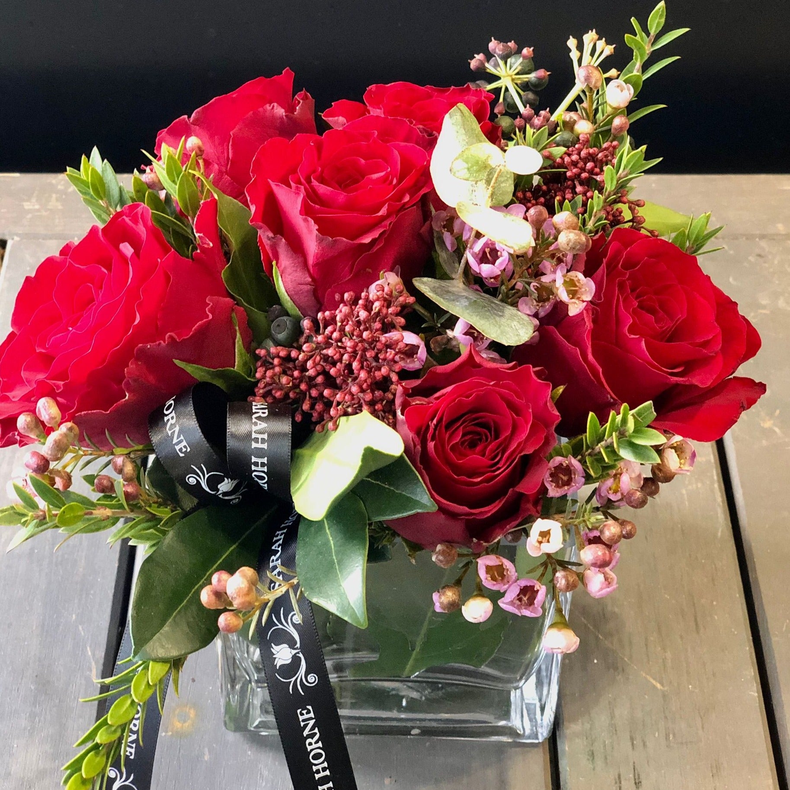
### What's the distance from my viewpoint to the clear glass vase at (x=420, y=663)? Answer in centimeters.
44.8 cm

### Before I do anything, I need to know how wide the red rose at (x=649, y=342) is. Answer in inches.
2.5 in

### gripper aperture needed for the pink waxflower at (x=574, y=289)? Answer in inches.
0.5 in

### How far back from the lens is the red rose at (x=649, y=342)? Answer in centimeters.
36.3 cm

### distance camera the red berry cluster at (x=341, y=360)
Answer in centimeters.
35.0 cm

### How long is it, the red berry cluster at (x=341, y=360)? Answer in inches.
2.0 in

